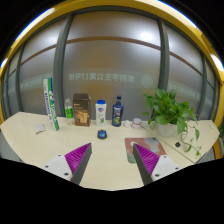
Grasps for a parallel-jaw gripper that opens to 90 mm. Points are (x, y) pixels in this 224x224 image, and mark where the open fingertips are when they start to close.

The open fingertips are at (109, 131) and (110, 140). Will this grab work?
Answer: No

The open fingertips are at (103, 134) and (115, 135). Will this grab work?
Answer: No

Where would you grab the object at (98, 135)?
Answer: [[95, 135], [108, 135]]

